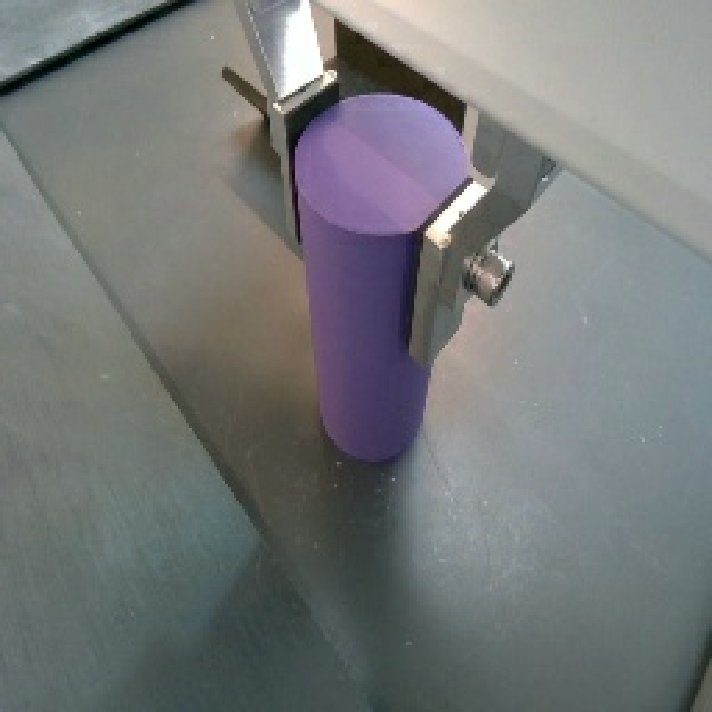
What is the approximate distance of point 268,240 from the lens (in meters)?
0.258

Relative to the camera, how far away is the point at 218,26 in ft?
1.261

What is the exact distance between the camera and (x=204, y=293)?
0.240 m

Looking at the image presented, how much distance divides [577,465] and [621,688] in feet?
0.207

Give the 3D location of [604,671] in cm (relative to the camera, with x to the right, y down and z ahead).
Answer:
(9.1, 8.4, 15.2)

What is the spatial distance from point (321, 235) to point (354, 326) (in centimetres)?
2.7

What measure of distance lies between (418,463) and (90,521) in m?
0.124

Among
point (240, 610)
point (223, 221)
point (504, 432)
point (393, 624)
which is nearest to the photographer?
point (240, 610)

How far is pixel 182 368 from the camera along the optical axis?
0.218 metres

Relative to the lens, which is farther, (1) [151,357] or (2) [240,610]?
(1) [151,357]

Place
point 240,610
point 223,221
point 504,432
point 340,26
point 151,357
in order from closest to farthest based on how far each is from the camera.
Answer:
point 240,610 → point 504,432 → point 151,357 → point 223,221 → point 340,26

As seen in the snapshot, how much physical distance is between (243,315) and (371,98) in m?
0.122

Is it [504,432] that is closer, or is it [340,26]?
[504,432]

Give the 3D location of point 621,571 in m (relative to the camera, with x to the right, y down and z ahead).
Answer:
(0.106, 0.063, 0.166)

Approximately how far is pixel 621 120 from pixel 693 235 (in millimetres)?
15

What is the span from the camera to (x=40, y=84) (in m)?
0.352

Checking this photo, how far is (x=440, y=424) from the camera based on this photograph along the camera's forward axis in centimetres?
19.8

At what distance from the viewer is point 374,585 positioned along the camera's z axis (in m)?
0.168

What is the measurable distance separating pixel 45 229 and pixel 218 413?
136mm

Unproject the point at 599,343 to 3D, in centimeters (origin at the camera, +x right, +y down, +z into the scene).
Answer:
(12.5, -0.5, 21.5)

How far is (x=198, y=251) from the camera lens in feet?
0.837

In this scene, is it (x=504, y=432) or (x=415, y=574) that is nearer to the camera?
(x=415, y=574)

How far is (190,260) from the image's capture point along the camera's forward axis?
253 millimetres
